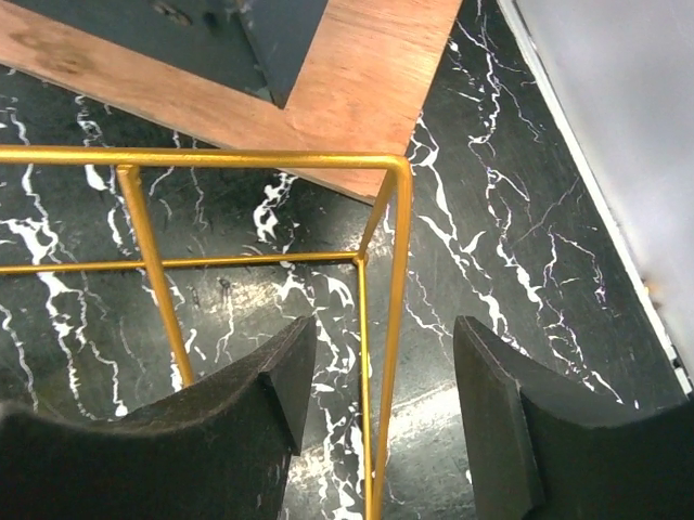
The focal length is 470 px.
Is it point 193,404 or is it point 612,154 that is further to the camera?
point 612,154

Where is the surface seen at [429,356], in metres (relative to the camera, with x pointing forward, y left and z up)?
(0.342, -0.062, -0.071)

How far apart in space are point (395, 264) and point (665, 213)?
0.951ft

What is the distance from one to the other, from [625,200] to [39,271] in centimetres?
44.1

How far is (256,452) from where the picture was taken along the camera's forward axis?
84mm

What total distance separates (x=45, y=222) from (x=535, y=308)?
0.360 metres

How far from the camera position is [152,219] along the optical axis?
35.0 cm

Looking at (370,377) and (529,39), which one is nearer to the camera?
(370,377)

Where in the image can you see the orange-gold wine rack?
(255, 159)

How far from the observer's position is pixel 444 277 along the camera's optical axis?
1.148ft

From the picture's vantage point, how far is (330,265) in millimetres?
349

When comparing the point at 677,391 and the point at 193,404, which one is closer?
the point at 193,404

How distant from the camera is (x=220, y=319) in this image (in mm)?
342

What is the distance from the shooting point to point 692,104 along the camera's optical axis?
0.277 m

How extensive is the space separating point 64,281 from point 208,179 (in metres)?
0.121

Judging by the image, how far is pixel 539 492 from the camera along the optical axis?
0.206 ft

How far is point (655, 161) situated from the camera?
32.8 centimetres

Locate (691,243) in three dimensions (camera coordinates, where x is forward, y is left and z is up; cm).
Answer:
(32.5, -25.6, 1.3)
